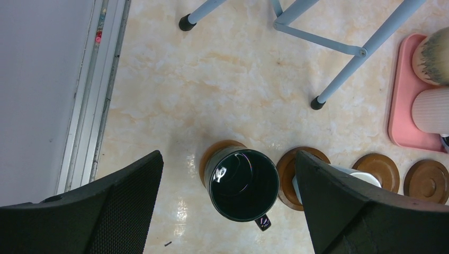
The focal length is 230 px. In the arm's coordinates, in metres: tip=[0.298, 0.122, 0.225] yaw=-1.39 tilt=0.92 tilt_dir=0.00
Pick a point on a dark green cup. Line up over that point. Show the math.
Dark green cup: at (244, 183)
Where the gripper would land: (198, 143)
Error right in the picture ≈ 0.072 m
Error up in the picture ≈ -0.064 m
Picture right, in the arm's axes = (cos(yaw), sin(yaw)) = (cos(-1.39), sin(-1.39)) = (0.180, -0.984)
Picture up, in the arm's axes = (-sin(yaw), cos(yaw)) = (0.984, 0.180)
Move = error right · picture right + error up · picture up = 0.072 · (0.180, -0.984) + (-0.064) · (0.984, 0.180) = (-0.050, -0.082) m
Goal = tip + move = (0.298, 0.122) + (-0.050, -0.082) = (0.248, 0.040) m
Length of the move = √((-0.050)² + (-0.082)²) = 0.096 m
Lined up before moving (within 0.02 m)? 0.096 ≥ 0.02, so no
